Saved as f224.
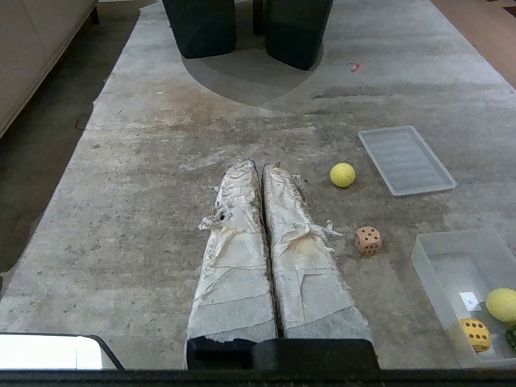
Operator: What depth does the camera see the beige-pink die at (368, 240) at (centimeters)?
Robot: 79.5 centimeters
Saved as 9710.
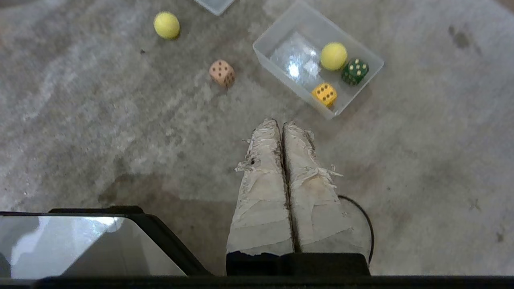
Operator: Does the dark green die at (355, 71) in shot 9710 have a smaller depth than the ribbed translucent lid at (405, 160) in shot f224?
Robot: yes
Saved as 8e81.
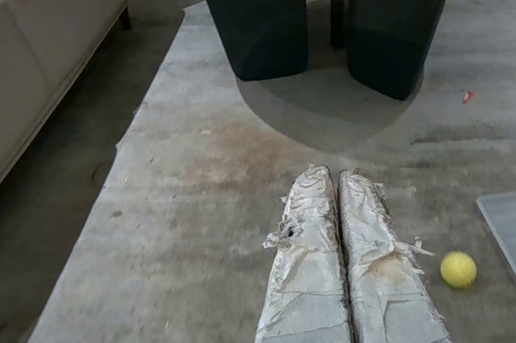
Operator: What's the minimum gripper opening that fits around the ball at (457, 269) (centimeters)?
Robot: 6.7 centimeters
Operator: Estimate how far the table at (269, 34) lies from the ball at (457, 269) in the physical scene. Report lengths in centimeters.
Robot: 86.1 centimeters
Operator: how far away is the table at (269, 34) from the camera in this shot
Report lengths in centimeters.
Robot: 121.1 centimeters
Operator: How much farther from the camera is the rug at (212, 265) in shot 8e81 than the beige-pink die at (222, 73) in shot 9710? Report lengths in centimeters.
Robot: 23.0 centimeters
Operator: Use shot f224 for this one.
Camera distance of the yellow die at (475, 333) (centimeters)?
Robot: 64.2 centimeters
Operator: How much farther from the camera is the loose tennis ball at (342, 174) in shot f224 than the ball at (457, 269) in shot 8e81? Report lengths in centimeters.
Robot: 15.2 centimeters
